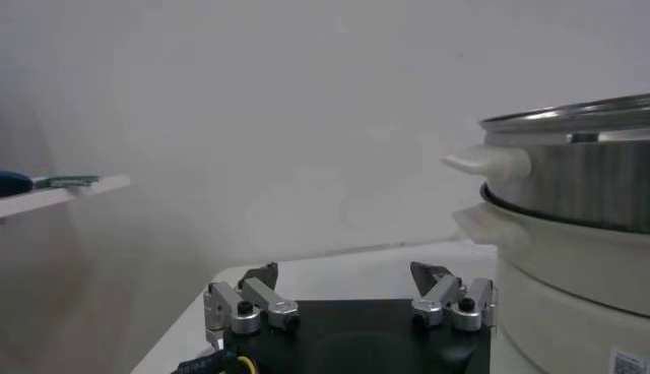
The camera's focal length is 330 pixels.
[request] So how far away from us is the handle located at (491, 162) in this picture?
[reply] 26.8 cm
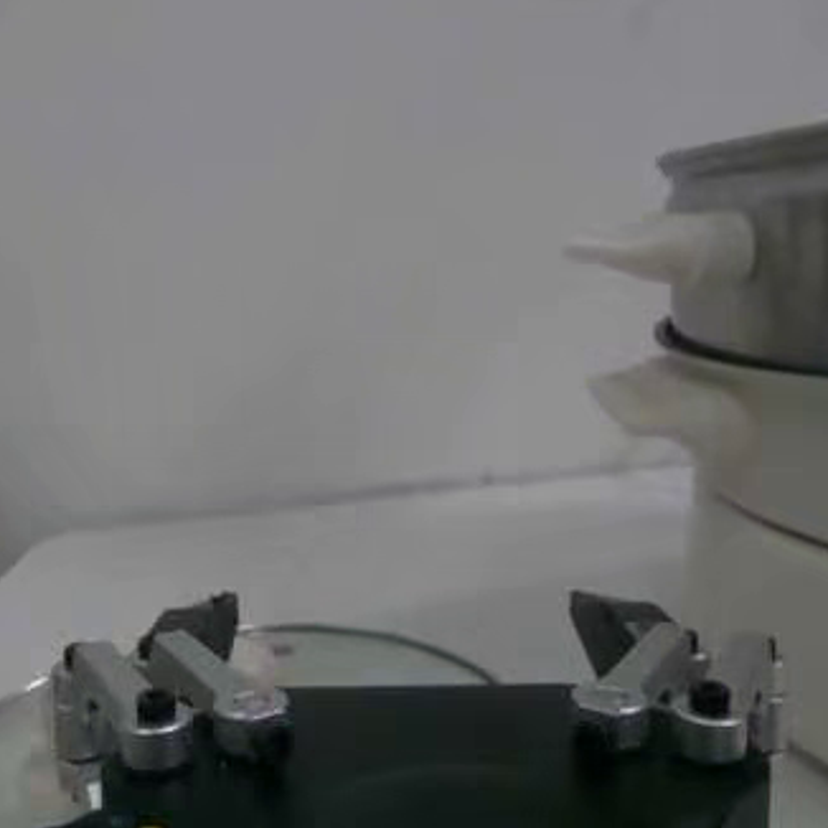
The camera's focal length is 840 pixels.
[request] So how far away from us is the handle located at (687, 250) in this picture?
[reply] 28.1 cm
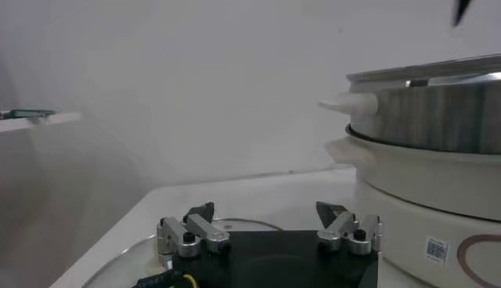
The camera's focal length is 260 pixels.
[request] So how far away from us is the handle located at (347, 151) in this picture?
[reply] 30.5 cm
